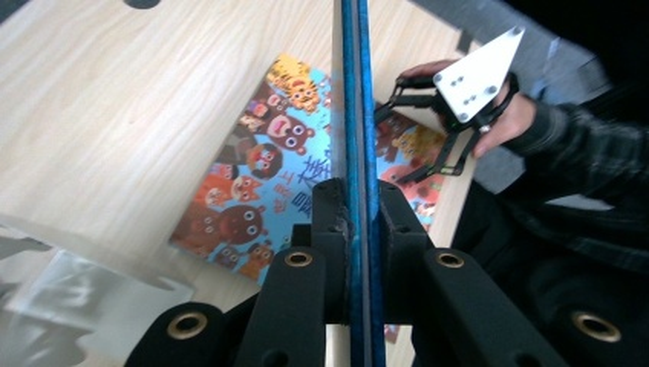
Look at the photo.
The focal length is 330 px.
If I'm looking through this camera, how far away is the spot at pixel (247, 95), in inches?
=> 16.9 in
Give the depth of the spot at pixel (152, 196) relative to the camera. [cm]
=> 36.6 cm
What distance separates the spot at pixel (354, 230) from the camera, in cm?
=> 8.4 cm
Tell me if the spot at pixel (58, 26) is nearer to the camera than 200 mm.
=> no
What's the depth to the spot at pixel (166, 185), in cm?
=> 37.2 cm
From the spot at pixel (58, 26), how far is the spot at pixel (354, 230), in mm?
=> 493 mm
